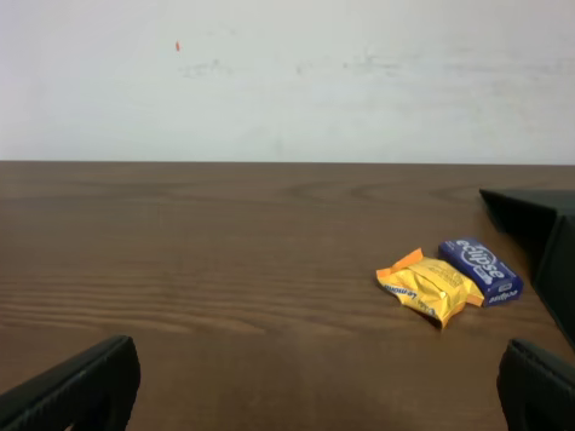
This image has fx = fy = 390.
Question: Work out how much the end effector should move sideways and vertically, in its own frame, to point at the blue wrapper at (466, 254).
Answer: Right: 5.6 inches and down: 4.7 inches

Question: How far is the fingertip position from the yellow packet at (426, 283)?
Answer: About 10.1 inches

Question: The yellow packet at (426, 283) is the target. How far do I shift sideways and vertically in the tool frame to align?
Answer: Right: 3.7 inches and down: 4.9 inches

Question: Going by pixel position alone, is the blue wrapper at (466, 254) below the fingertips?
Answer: No

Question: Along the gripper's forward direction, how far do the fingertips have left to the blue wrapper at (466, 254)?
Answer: About 9.6 inches

